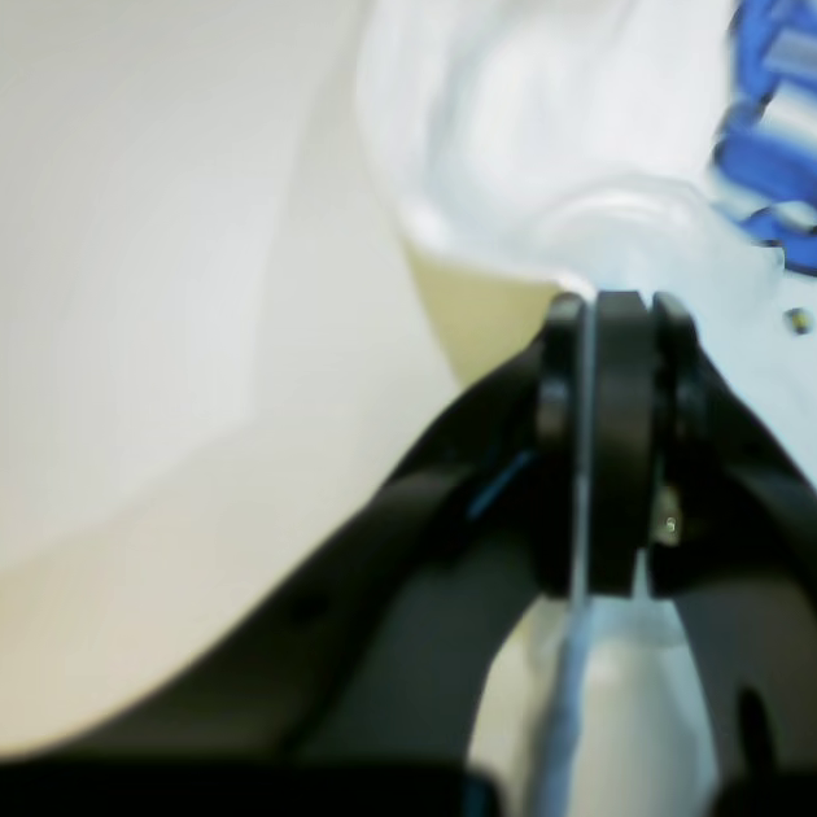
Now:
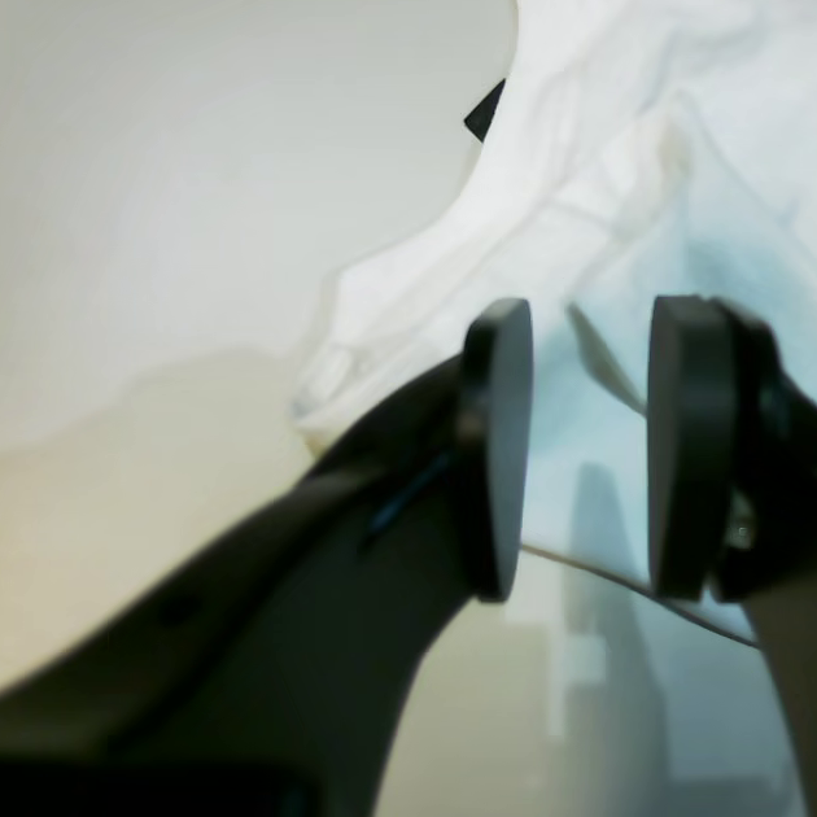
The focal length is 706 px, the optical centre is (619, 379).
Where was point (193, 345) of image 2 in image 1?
[146, 382]
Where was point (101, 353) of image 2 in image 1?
[63, 398]
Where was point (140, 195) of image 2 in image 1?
[88, 253]
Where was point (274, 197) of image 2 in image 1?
[210, 242]
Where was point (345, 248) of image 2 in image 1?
[280, 280]
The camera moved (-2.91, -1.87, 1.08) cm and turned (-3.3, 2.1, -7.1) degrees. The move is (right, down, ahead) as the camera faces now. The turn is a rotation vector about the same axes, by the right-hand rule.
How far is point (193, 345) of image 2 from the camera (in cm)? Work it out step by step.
In image 1: (146, 382)
Lens distortion: small
With the camera's turn undone = (146, 382) rotated by (3.3, -2.1, 7.1) degrees = (112, 279)
Disparity in x = 112 - 193 = -81 px
Pixels from centre = 112 - 619 = -507 px
Depth = (focal length * move right - pixels from centre * move ahead) / disparity = (706 * (-2.91) - (-507) * 1.08) / (-81) = (-2054.46 - (-547.56)) / (-81) = -1506.9 / (-81) = 18.6 cm
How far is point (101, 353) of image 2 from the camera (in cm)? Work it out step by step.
In image 1: (63, 398)
Lens distortion: small
With the camera's turn undone = (63, 398) rotated by (3.3, -2.1, 7.1) degrees = (23, 285)
Disparity in x = 23 - 101 = -78 px
Pixels from centre = 23 - 619 = -596 px
Depth = (focal length * move right - pixels from centre * move ahead) / disparity = (706 * (-2.91) - (-596) * 1.08) / (-78) = (-2054.46 - (-643.68)) / (-78) = -1410.78 / (-78) = 18.1 cm
